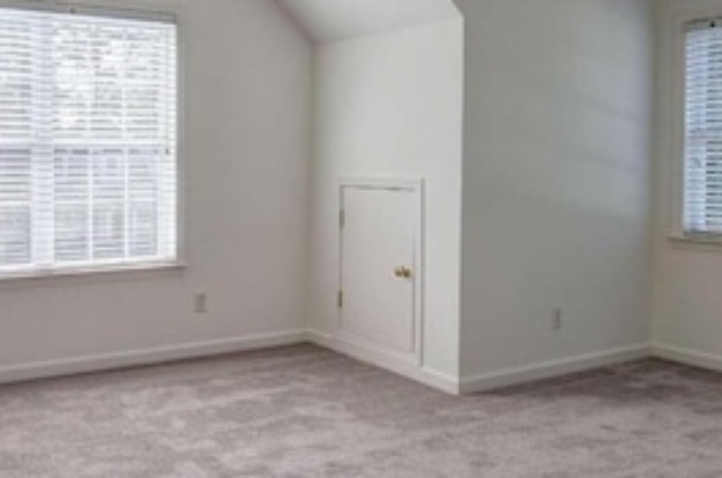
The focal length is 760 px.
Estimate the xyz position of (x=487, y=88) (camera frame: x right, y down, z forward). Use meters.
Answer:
(0.65, -0.84, 4.42)

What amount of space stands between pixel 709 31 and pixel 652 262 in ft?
4.81

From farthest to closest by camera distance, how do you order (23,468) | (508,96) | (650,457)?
(508,96) > (650,457) > (23,468)

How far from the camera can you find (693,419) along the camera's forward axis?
4.31 metres

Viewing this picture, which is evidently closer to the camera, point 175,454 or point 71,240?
point 175,454

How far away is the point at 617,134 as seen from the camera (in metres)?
5.20

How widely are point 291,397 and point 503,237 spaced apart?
4.91ft

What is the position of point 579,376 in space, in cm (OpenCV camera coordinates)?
(119, 77, 501)

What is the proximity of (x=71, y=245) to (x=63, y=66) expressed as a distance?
3.42 ft

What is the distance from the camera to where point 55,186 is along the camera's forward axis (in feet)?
13.3

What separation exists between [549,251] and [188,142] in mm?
2208

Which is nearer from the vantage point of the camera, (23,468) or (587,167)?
(23,468)

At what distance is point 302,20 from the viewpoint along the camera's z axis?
4975mm

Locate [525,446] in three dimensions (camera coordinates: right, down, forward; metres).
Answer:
(0.66, 0.89, 3.74)

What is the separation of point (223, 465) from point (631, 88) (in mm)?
3545

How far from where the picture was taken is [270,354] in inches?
195

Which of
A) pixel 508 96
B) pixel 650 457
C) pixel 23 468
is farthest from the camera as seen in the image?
pixel 508 96

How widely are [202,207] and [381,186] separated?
43.5 inches

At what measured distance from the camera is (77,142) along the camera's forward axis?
13.5 ft

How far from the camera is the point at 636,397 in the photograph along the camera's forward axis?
462cm

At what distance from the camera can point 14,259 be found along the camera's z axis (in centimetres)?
394

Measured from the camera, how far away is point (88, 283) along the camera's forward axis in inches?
166

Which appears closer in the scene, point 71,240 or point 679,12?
point 71,240
